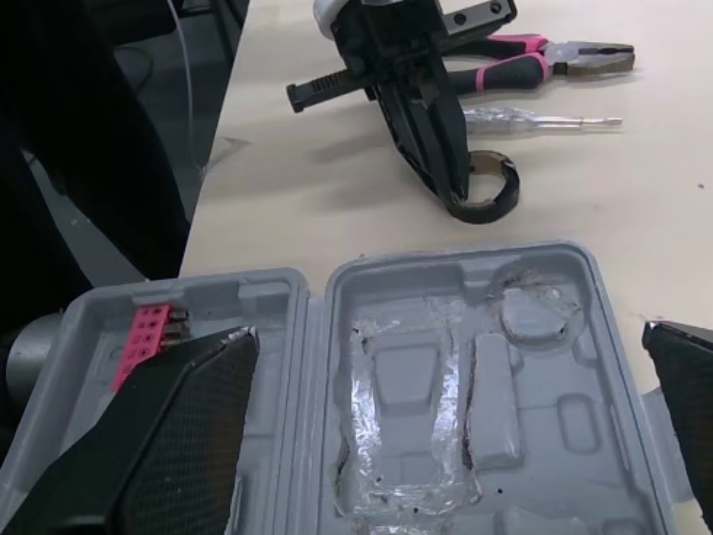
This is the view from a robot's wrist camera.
The surface at (242, 513) appears at a camera distance of 21.6cm.
How much farther the surface at (637, 207) is than the surface at (375, 371) from the camera: 4.5cm.
In this image, the surface at (696, 331) is behind the surface at (153, 457) by roughly 2.3cm.
Looking at the surface at (247, 37) and the surface at (212, 219), the one further back is the surface at (247, 37).
The actual distance between the surface at (153, 457) and the surface at (637, 207) is close to 29.3cm.
